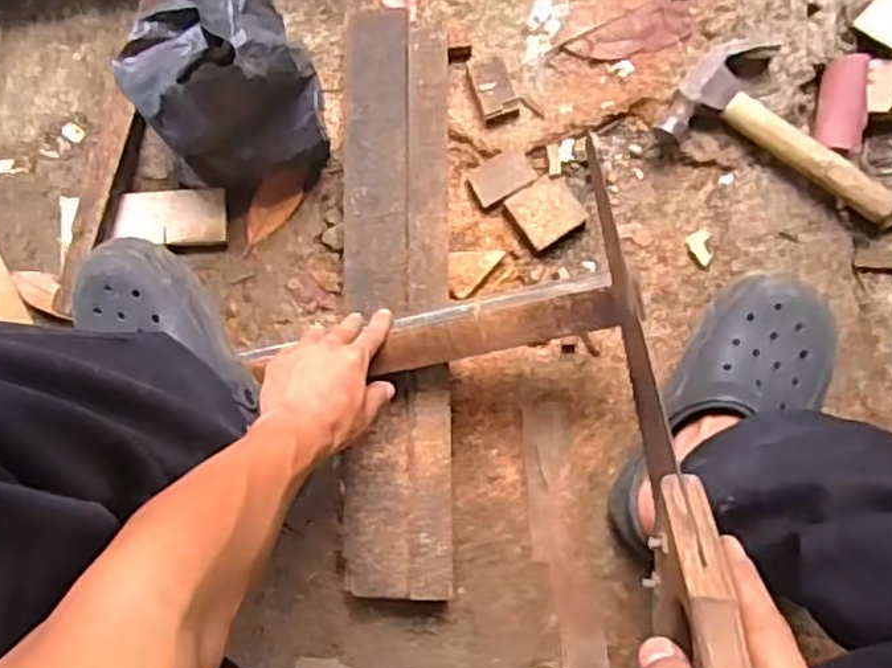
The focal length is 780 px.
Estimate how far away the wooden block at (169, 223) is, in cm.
81.8
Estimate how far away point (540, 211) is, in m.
0.77
